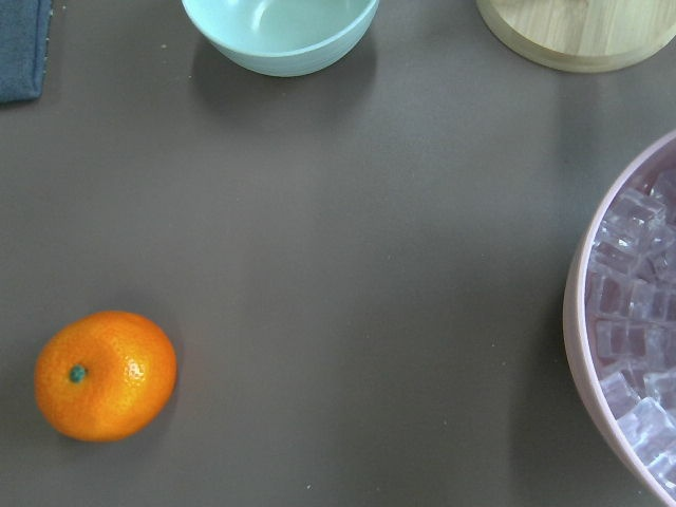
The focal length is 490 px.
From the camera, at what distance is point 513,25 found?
0.335 m

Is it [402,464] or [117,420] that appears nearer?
[117,420]

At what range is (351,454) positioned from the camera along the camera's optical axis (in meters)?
0.288

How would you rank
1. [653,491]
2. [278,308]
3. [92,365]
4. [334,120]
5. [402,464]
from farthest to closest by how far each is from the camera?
[334,120] → [278,308] → [402,464] → [92,365] → [653,491]

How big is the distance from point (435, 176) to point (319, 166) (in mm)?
79

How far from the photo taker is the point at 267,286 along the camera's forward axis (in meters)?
0.318

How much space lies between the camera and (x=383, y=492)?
28.1cm

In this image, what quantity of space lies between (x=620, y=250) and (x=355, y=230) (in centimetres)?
15.3

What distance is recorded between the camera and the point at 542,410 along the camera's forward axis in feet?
0.933

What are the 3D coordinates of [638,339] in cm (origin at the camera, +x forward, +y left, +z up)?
(25.8, -15.9, -4.7)

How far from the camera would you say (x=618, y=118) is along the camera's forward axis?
32.5 centimetres

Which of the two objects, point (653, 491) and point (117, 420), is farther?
point (117, 420)

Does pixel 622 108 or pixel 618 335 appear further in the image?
pixel 622 108

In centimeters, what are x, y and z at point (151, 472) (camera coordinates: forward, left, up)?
(29.5, 11.4, -13.4)

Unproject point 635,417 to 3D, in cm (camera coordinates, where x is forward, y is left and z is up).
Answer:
(21.9, -13.3, -7.5)

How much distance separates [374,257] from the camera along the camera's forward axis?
317 mm

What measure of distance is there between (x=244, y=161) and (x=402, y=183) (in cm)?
11.2

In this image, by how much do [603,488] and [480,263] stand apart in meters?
0.143

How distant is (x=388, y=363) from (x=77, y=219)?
9.33 inches

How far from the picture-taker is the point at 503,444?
0.925ft

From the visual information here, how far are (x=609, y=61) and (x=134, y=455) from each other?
1.309ft

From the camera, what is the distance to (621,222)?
245mm

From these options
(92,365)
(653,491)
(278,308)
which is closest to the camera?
(653,491)
